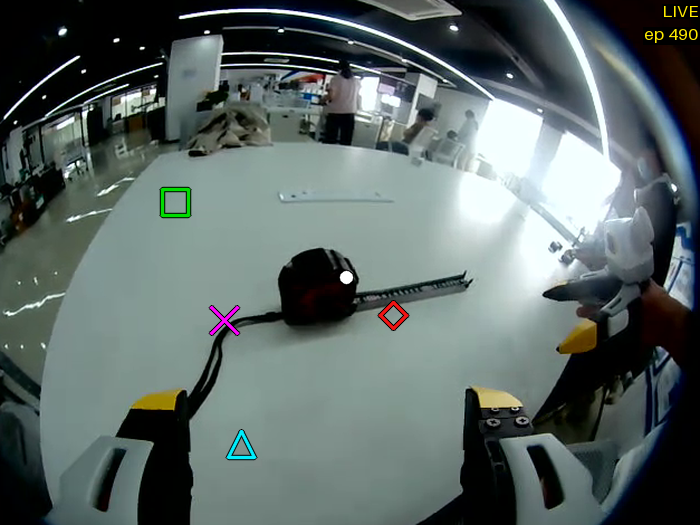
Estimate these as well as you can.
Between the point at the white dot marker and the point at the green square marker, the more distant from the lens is the point at the green square marker.
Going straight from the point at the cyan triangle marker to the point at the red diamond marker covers 24.2 centimetres.
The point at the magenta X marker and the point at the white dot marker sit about 15.4 centimetres from each other.
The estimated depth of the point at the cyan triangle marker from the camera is 15.0 centimetres.
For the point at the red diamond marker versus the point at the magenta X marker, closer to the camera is the point at the magenta X marker.
